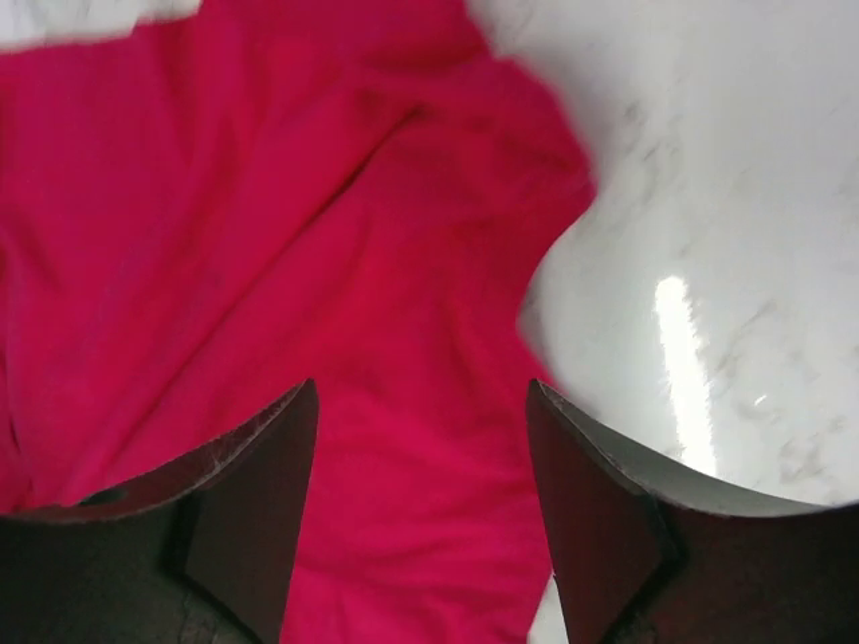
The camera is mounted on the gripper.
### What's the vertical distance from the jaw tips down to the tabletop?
0.126m

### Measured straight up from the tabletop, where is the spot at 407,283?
0.000m

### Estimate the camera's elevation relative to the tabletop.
0.258m

